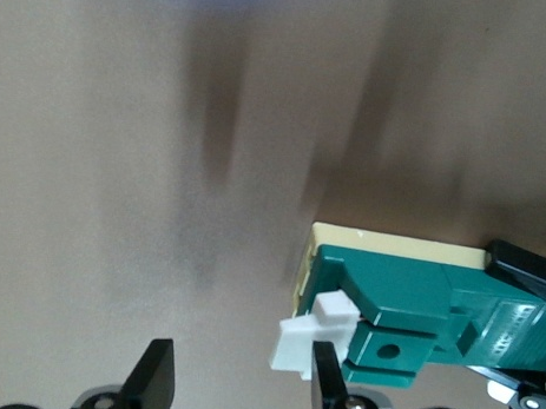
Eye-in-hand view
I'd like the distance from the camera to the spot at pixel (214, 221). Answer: 190 millimeters
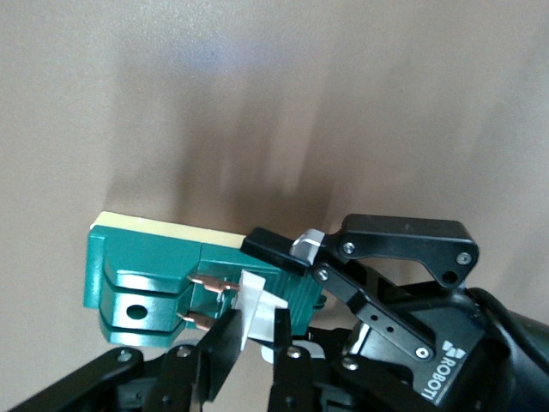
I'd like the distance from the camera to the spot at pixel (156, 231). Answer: 165 millimeters
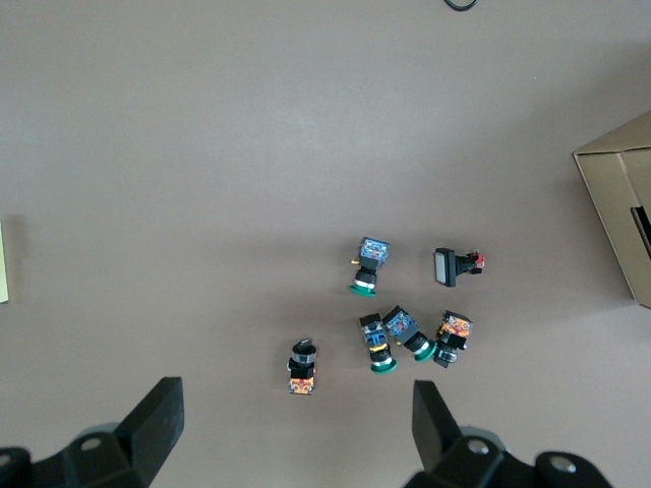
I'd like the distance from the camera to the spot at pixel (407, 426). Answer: 602 millimeters
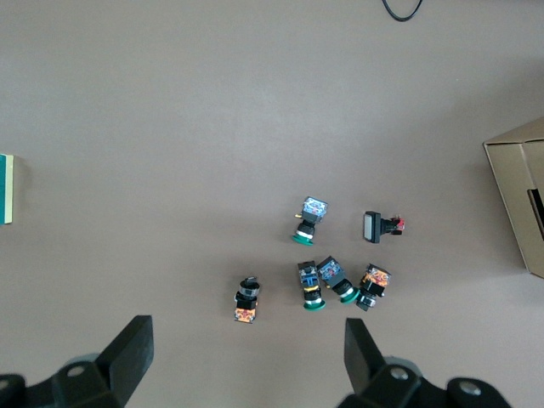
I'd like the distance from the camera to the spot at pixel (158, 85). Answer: 547 millimeters
